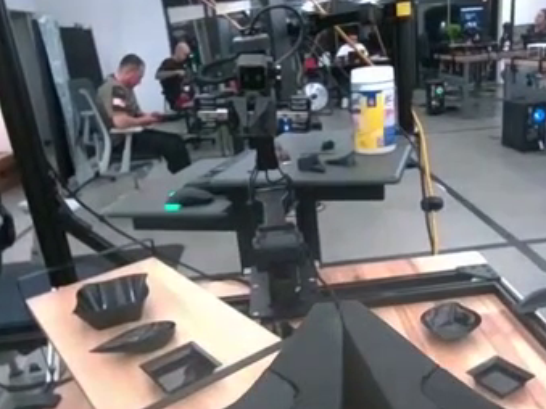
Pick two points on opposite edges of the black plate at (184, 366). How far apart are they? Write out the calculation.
Actual size ~ 6.0 cm
Edge pixels: (153, 379), (209, 354)
Size in pixels = sqrt((209 - 153)**2 + (379 - 354)**2) = 61 px
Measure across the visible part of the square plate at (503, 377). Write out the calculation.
Actual size ~ 5.9 cm
Edge pixels: (477, 366), (520, 387)
Size in pixels = sqrt((520 - 477)**2 + (387 - 366)**2) = 48 px
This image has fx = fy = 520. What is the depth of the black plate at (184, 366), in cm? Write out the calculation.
Depth = focal length * actual size / size in pixels = 520 * 6.0 / 61 = 51.1 cm
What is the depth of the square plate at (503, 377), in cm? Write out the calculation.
Depth = focal length * actual size / size in pixels = 520 * 5.9 / 48 = 63.9 cm
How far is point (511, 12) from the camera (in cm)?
552.5
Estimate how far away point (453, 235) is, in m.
3.376
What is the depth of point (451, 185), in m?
4.336
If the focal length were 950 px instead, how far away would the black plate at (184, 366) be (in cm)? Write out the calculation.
Depth = focal length * actual size / size in pixels = 950 * 6.0 / 61 = 93.4 cm
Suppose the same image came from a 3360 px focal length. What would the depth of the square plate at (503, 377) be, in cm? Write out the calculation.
Depth = focal length * actual size / size in pixels = 3360 * 5.9 / 48 = 413.0 cm
